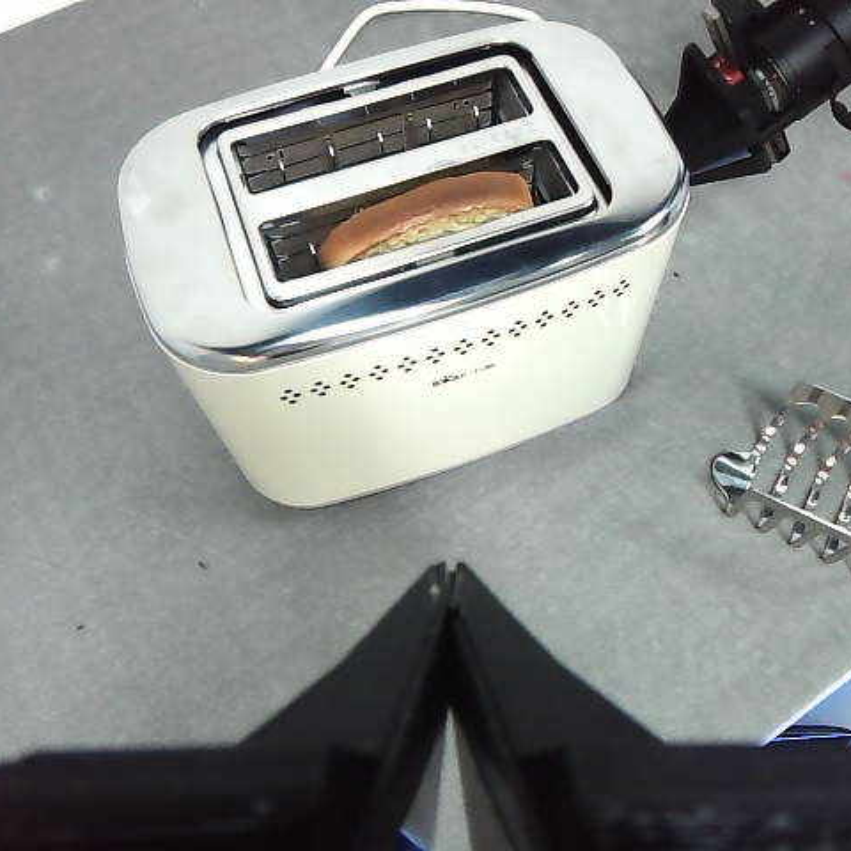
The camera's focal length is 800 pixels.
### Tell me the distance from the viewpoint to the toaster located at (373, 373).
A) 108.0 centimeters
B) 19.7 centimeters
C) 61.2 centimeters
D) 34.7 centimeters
D) 34.7 centimeters

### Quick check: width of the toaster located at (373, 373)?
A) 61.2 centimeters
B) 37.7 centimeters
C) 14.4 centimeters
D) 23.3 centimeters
D) 23.3 centimeters

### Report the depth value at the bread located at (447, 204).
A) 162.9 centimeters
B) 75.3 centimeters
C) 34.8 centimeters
C) 34.8 centimeters

